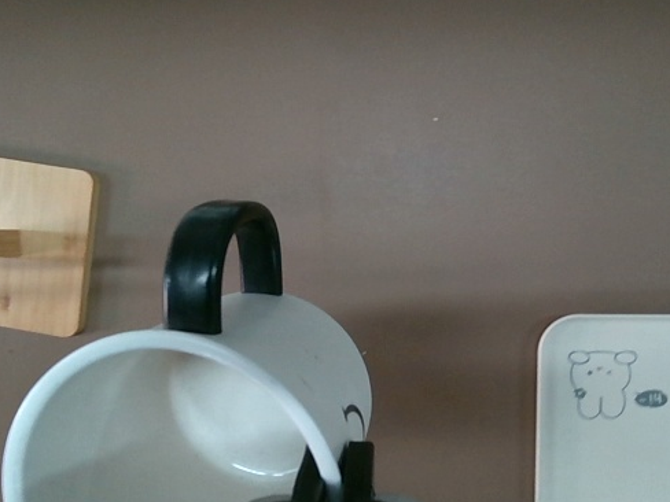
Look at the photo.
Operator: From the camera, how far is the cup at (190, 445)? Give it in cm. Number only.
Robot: 21.0
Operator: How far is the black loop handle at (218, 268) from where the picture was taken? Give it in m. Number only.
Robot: 0.144
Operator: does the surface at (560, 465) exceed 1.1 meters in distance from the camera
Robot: no
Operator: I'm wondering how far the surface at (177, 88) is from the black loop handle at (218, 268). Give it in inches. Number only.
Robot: 16.0
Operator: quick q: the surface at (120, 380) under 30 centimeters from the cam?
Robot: yes
